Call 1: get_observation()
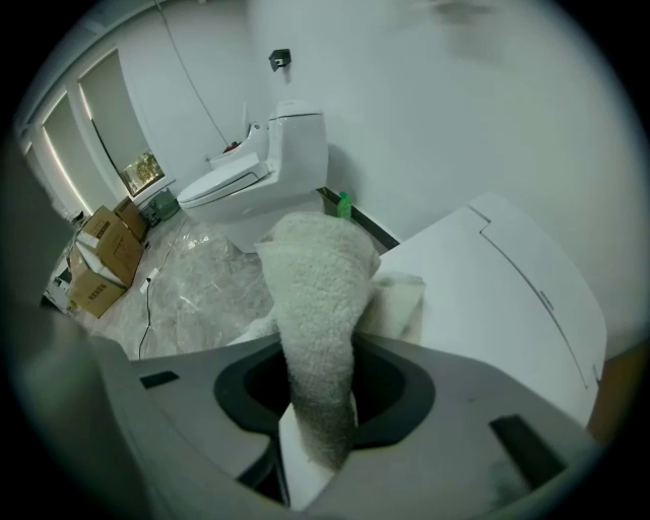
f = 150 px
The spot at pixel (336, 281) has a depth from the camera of 78 mm.
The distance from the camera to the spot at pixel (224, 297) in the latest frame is 674 mm.
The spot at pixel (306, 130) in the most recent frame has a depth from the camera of 467 mm.
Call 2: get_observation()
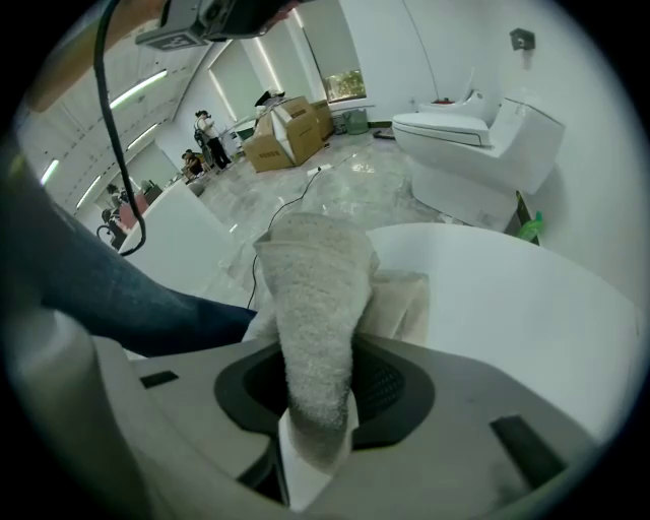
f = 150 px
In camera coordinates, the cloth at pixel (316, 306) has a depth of 74 mm.
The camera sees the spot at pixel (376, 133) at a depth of 1592 mm.
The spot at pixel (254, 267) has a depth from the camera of 847 mm.
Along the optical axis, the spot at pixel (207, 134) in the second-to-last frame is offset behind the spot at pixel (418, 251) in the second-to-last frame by 1191 mm.
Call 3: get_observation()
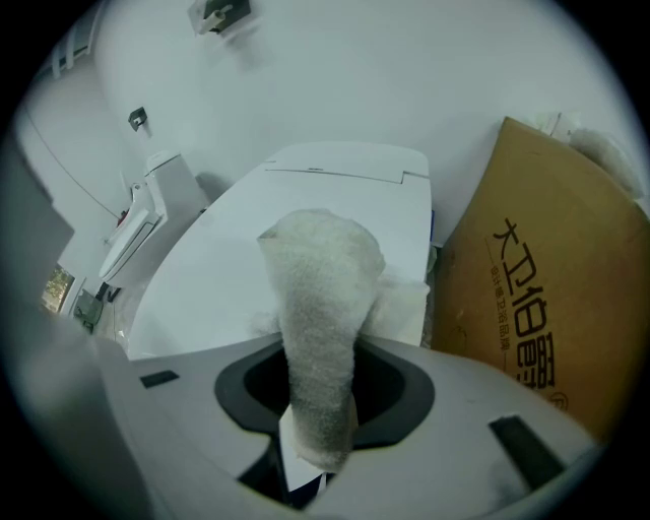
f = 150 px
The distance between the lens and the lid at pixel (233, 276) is 167 mm.
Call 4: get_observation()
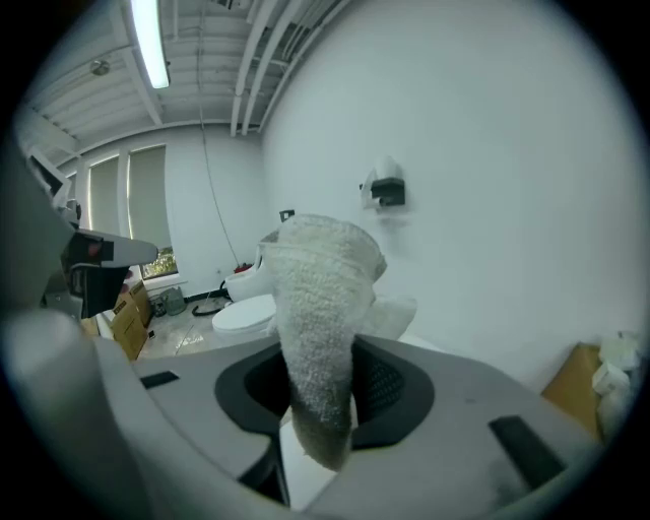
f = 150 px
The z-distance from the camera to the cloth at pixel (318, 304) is 79 mm.
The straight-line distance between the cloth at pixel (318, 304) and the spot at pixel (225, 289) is 2587 mm.
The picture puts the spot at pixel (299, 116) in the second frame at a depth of 1282 mm.
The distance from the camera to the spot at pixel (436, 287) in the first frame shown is 129 mm.
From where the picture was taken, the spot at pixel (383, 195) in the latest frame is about 586 mm away.
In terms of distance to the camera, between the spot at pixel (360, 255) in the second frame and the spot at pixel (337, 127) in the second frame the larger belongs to the spot at pixel (337, 127) in the second frame.
